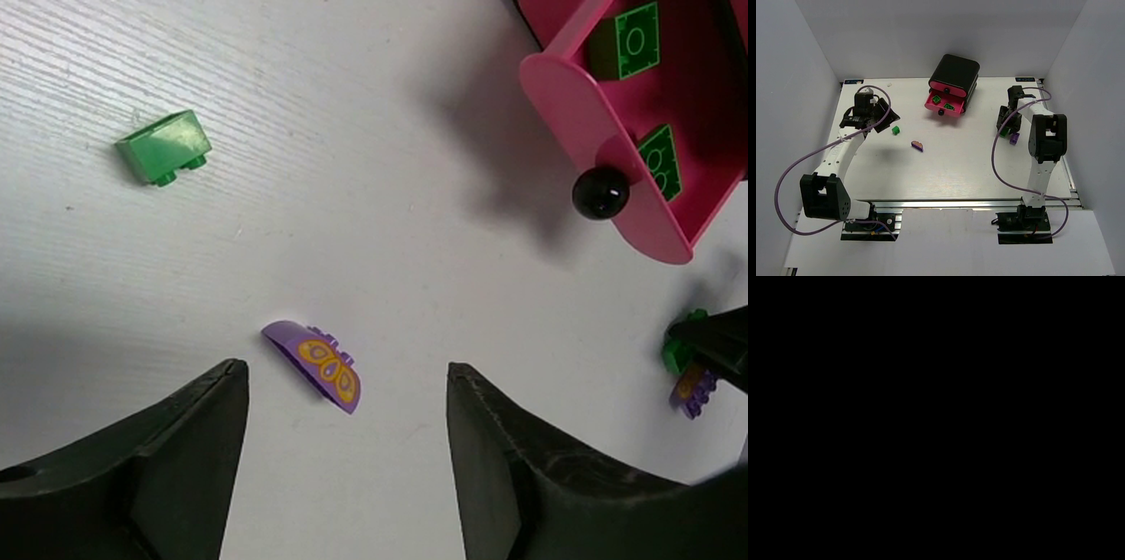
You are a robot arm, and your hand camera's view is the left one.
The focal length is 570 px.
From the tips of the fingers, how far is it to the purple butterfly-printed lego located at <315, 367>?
Roughly 16.0 centimetres.
